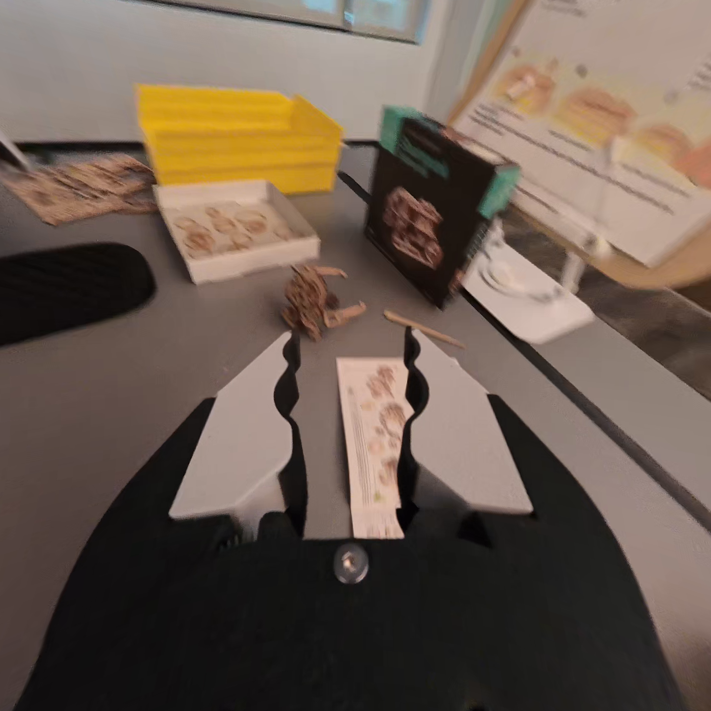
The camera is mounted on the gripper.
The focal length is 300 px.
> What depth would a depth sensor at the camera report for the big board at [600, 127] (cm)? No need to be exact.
28 cm
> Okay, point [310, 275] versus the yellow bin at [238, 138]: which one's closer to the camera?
point [310, 275]
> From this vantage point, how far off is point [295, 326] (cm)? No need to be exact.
34 cm
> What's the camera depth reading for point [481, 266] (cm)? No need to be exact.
47 cm
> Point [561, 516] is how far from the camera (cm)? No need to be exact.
6 cm
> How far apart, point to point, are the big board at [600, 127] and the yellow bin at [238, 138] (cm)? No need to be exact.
44 cm
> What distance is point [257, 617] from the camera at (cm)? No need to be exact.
4 cm
